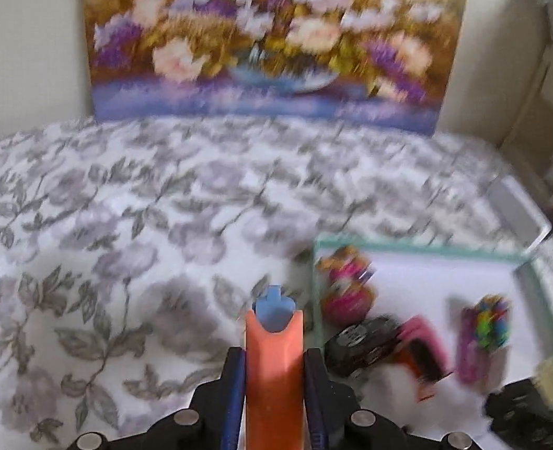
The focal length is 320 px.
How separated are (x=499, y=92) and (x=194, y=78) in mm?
607

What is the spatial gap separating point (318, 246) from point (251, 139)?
0.225 m

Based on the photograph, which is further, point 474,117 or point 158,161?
point 474,117

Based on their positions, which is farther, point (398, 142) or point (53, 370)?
point (398, 142)

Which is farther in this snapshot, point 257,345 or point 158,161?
point 158,161

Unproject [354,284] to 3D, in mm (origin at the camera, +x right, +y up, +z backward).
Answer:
(66, -49, -260)

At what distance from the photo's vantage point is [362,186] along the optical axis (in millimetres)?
400

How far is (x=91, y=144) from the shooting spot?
426 mm

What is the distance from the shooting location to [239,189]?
0.372 meters

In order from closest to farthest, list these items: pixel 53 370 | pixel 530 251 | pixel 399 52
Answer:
pixel 53 370
pixel 530 251
pixel 399 52

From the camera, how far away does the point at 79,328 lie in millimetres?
237

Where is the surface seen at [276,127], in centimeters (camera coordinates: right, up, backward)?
(0.0, 15.0, -47.7)

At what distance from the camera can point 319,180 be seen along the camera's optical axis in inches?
15.66

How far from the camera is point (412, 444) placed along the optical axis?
63 millimetres

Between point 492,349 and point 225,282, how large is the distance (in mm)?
268

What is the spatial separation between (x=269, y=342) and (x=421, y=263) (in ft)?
0.866

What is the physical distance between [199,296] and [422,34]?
49.9 cm

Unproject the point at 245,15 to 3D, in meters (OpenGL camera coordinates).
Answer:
(-0.042, 0.309, -0.396)

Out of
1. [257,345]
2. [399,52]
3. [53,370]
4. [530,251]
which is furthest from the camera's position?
[399,52]

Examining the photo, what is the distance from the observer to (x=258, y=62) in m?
0.444

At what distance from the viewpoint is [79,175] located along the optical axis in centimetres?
37.6

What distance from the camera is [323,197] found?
0.377m

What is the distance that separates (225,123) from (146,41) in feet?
0.612
